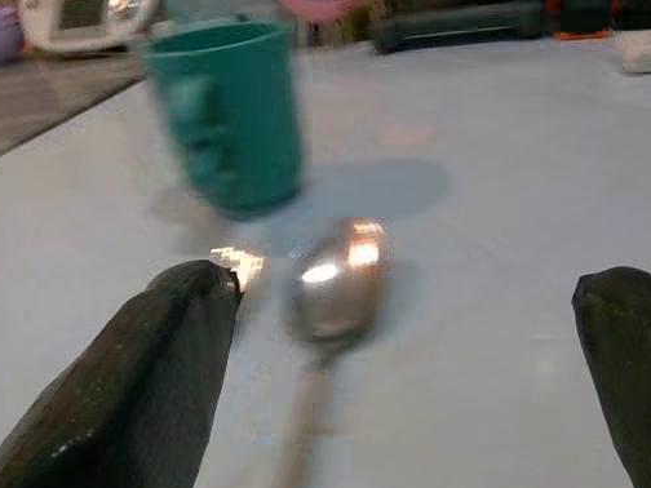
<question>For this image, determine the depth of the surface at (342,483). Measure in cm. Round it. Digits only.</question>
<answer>15</answer>
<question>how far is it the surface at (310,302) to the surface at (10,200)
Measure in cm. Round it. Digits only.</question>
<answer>30</answer>
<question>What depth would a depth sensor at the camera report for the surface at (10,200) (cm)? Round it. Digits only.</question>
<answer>39</answer>
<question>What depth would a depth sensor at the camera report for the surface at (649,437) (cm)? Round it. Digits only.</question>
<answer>7</answer>
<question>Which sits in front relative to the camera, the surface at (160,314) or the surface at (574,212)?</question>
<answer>surface at (160,314)</answer>
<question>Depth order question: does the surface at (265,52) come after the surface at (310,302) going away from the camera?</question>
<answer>yep</answer>
